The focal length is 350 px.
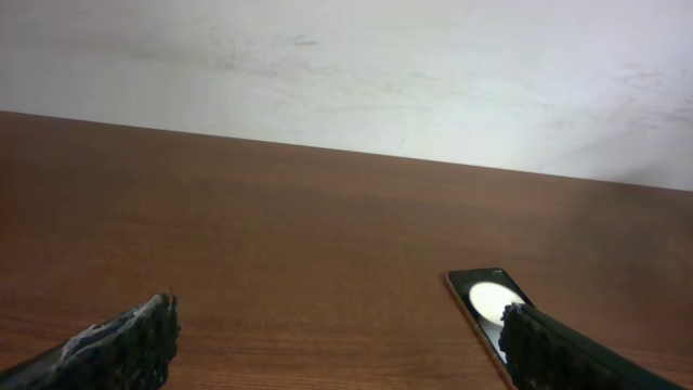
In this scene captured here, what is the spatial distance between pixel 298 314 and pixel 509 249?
0.276 m

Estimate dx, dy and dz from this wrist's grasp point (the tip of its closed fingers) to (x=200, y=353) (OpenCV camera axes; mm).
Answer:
(-110, 85, 168)

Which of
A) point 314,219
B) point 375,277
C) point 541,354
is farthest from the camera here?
point 314,219

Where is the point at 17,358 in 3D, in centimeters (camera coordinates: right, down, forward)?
(-22.9, 11.3, 24.3)

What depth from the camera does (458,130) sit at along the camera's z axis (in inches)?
24.21

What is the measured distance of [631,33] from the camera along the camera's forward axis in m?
0.538

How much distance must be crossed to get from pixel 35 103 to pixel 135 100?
0.547ft

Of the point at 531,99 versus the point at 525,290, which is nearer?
the point at 525,290

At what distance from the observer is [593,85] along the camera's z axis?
57.7 cm

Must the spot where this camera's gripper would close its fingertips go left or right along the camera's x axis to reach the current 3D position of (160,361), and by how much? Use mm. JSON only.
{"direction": "left", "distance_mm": 46}

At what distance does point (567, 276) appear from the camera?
40.2 centimetres

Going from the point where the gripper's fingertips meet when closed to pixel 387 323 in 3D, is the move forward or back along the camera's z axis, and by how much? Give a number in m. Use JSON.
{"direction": "forward", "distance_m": 0.217}

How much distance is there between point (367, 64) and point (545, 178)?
387mm

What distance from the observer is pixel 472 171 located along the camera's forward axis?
62.6 cm

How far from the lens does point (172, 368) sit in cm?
25.0

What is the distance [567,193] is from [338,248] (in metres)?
0.448

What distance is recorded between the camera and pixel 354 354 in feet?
0.922

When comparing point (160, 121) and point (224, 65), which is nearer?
point (224, 65)

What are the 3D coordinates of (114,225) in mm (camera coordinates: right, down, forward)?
(-250, 32, 373)

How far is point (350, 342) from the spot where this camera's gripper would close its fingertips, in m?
0.213

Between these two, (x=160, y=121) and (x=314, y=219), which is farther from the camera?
(x=160, y=121)

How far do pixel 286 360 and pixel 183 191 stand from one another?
276mm

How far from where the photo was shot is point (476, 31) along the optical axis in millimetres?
535

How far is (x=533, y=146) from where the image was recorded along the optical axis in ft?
2.073

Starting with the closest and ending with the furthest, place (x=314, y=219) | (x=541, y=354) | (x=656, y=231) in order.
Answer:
(x=541, y=354)
(x=314, y=219)
(x=656, y=231)

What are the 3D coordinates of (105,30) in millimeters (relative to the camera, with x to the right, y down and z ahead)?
(-362, -247, 521)

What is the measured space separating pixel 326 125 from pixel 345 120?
34 millimetres
